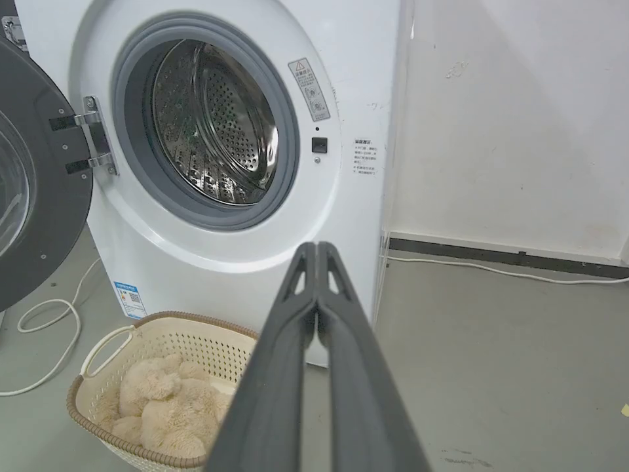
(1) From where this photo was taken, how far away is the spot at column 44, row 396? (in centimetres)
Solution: 64.6 cm
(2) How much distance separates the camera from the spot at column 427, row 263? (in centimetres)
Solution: 104.3 cm
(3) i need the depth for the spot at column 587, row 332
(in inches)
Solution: 30.1 in
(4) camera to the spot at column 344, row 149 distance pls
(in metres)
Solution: 0.430 m
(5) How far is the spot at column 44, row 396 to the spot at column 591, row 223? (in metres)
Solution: 1.396 m
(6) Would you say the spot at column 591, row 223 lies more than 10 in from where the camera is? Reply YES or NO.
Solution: YES
